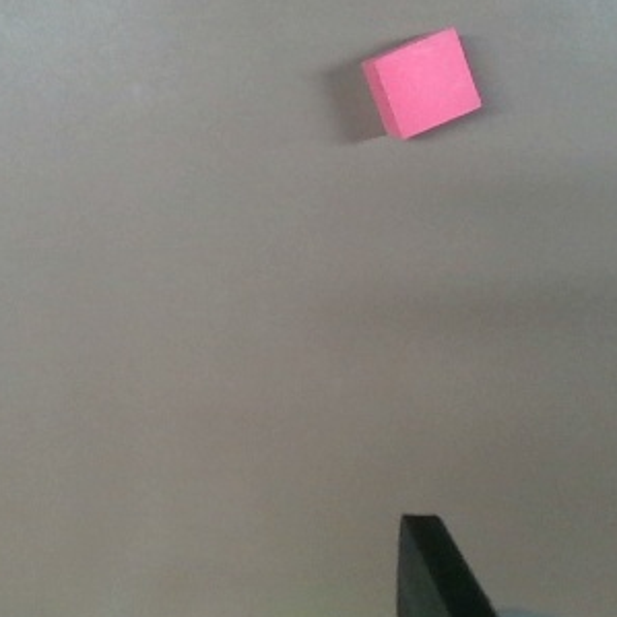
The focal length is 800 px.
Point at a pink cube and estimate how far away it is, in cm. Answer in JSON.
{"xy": [421, 83], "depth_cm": 56.0}
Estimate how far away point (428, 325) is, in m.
0.653
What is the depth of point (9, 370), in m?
0.675
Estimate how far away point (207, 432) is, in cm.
68.0
